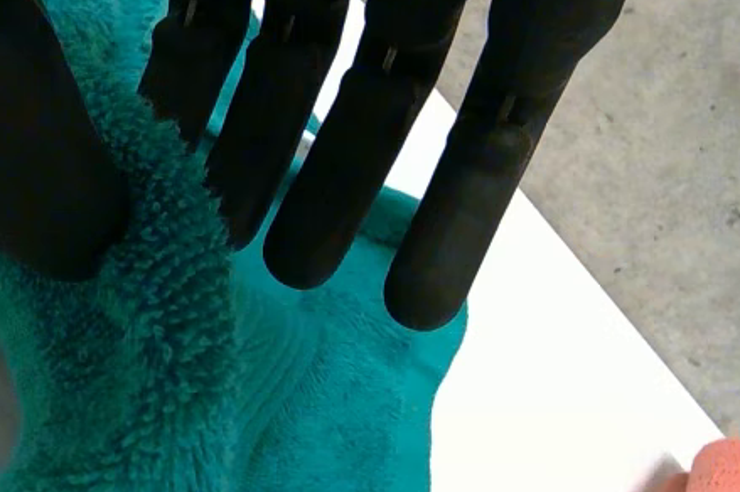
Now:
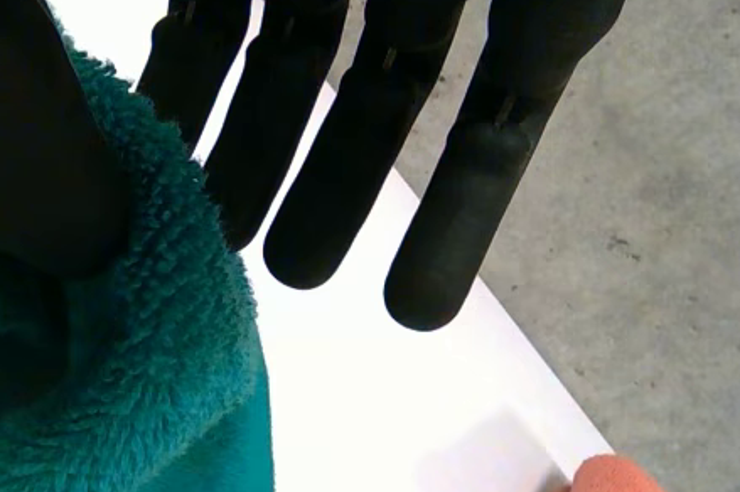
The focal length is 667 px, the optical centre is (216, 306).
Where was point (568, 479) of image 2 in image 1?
[685, 466]
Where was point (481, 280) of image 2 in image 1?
[579, 262]
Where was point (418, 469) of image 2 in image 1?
[515, 436]
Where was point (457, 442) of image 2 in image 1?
[557, 415]
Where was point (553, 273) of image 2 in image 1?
[663, 253]
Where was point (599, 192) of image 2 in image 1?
[716, 162]
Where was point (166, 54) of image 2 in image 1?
on the gripper
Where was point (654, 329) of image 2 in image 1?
out of view
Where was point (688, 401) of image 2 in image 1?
out of view
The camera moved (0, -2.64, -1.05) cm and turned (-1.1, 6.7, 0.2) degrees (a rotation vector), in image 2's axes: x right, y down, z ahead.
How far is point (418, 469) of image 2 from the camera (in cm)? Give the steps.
In image 1: (515, 436)
Lens distortion: small
Corrected for the turn = (515, 436) rotated by (1.1, -6.7, -0.2) degrees = (425, 417)
Parallax in y = 417 - 469 = -52 px
Pixels from centre = 417 - 306 = 111 px
Depth = (focal length · move down - pixels from centre · move ahead) / parallax = (667 · (-2.64) - 111 · (-1.05)) / (-52) = (-1760.88 - (-116.55)) / (-52) = -1644.33 / (-52) = 31.6 cm
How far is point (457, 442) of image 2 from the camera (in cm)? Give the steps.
In image 1: (557, 415)
Lens distortion: small
Corrected for the turn = (557, 415) rotated by (1.1, -6.7, -0.2) degrees = (463, 396)
Parallax in y = 396 - 442 = -46 px
Pixels from centre = 396 - 306 = 90 px
Depth = (focal length · move down - pixels from centre · move ahead) / parallax = (667 · (-2.64) - 90 · (-1.05)) / (-46) = (-1760.88 - (-94.5)) / (-46) = -1666.38 / (-46) = 36.2 cm
